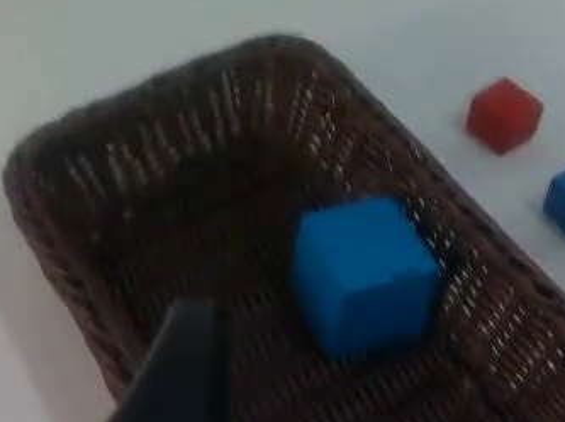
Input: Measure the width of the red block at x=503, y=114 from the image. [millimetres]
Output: 38 millimetres
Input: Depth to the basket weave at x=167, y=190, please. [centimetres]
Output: 57.8 centimetres
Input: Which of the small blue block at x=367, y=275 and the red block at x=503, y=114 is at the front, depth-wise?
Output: the small blue block
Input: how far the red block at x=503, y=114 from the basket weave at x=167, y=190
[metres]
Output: 0.193 metres
